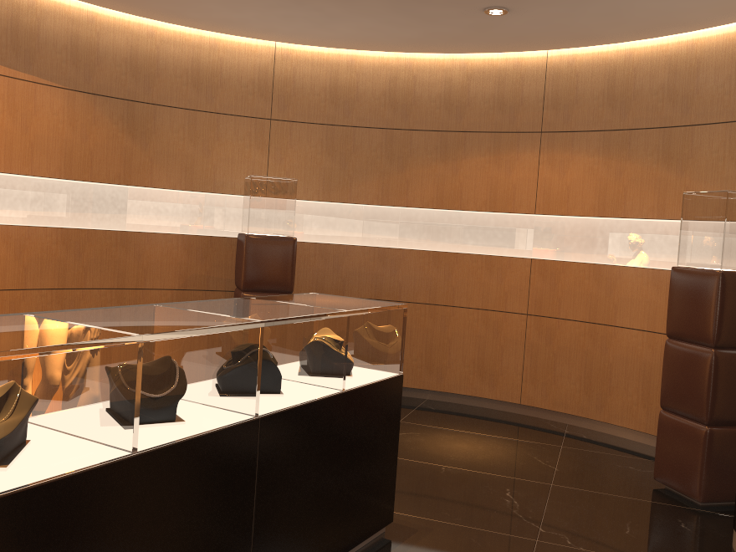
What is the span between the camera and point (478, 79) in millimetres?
6959

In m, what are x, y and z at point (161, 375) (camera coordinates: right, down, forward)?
(-0.66, 0.32, 2.37)

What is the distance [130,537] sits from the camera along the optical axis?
2314 millimetres

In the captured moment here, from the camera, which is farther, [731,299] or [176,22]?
[176,22]

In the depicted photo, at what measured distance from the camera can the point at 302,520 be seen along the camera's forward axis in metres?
3.19

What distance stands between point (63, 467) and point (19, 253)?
171 inches

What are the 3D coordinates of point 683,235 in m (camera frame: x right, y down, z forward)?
(2.11, -0.27, 5.00)

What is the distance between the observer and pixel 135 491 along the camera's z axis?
232cm

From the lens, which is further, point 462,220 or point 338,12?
point 462,220

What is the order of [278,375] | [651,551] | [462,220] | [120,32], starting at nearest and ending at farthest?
1. [278,375]
2. [651,551]
3. [120,32]
4. [462,220]

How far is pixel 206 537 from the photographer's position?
2639 millimetres

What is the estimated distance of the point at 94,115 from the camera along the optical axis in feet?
20.5

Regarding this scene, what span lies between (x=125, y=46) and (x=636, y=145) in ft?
14.6

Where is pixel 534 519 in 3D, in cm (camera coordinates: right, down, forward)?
(96, 140, 433)

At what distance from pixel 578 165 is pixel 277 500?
4.58 meters

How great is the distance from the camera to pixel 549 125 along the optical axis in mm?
6690

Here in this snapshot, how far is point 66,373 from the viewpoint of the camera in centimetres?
205

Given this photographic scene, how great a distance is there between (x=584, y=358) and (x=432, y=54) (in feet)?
10.3

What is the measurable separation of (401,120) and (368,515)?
436cm

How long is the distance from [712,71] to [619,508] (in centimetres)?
338

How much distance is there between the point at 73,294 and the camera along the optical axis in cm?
628

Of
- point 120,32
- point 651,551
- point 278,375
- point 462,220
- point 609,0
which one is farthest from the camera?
point 462,220

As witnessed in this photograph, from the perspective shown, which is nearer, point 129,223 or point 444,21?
point 444,21
